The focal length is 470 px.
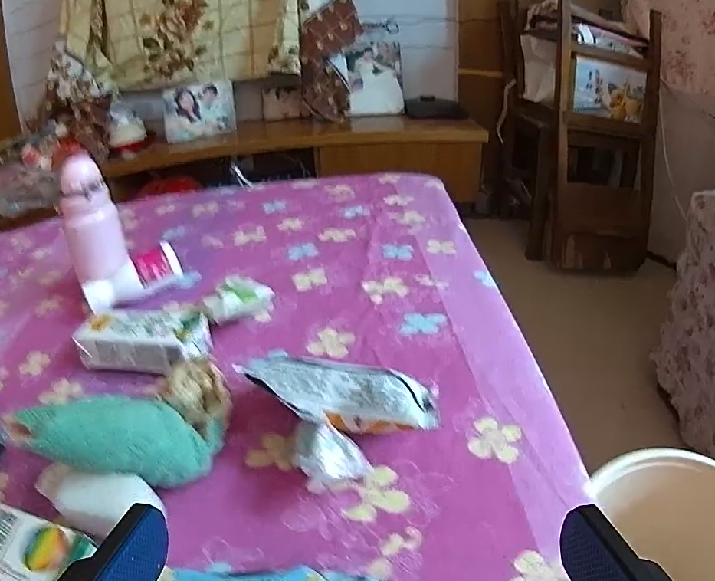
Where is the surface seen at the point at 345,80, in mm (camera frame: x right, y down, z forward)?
(-41, -729, 1520)

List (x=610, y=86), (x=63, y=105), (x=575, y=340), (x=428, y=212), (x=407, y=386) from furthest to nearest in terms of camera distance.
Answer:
(x=63, y=105)
(x=610, y=86)
(x=575, y=340)
(x=428, y=212)
(x=407, y=386)

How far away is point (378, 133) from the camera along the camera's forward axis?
1446 millimetres

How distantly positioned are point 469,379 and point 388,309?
0.120m

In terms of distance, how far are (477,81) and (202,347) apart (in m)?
1.619

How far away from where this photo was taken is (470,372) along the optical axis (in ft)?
1.198

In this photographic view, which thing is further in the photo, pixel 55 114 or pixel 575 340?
pixel 55 114

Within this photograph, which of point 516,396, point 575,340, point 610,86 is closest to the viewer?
point 516,396

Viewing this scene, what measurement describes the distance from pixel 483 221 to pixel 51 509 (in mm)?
1740

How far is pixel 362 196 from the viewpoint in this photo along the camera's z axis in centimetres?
74.1

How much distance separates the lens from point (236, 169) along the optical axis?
4.976ft

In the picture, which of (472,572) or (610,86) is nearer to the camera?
(472,572)

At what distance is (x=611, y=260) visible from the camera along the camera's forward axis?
1396 millimetres

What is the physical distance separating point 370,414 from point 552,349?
95.6 cm

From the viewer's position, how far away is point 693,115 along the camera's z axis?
1.215 meters

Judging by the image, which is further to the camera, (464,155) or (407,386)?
(464,155)

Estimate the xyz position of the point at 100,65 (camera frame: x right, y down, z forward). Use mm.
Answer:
(-907, -862, 1399)

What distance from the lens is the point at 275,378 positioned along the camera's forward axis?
291 mm

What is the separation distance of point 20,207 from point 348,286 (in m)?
1.409

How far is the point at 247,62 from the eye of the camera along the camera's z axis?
149.0 centimetres

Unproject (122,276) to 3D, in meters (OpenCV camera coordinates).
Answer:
(-0.251, -0.024, 0.466)

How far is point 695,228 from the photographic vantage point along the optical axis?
2.482ft

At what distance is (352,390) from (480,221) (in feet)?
5.255
